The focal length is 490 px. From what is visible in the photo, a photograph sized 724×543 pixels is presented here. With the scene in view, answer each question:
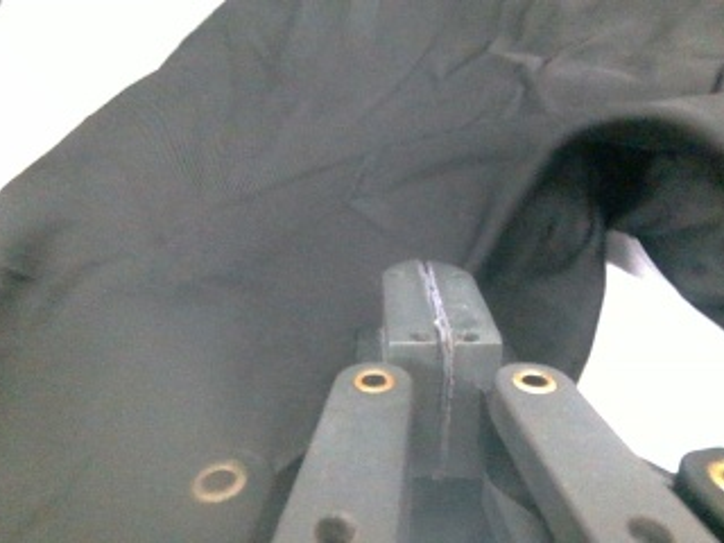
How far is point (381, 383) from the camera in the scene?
0.254ft

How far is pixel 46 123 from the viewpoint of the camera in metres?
0.193

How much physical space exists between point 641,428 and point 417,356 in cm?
4.7

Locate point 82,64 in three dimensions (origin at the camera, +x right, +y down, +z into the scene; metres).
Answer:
(-0.115, -0.086, 0.206)

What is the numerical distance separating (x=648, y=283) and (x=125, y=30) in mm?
220

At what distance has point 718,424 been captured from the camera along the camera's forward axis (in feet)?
0.288

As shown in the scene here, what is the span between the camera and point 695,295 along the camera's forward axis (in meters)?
0.104

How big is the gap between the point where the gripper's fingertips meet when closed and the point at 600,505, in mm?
65

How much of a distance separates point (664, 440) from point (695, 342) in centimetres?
3.6

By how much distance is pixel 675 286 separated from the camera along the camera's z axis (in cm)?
10.6

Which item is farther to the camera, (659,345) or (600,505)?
(659,345)

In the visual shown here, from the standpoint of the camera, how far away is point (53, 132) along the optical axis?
191 mm

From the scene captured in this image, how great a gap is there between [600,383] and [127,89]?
204 millimetres

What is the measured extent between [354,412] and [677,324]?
8.9 cm

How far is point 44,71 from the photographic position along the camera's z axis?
0.210 meters

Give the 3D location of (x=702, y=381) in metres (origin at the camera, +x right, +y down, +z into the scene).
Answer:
(0.073, 0.023, 0.102)

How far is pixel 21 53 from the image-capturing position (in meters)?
0.220

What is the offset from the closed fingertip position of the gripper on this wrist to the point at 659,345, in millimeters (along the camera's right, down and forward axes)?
(57, 11, 1)

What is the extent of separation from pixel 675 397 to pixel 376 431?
74 millimetres

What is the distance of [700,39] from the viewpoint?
0.135 m

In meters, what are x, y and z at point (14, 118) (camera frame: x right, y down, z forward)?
(-0.138, -0.061, 0.200)
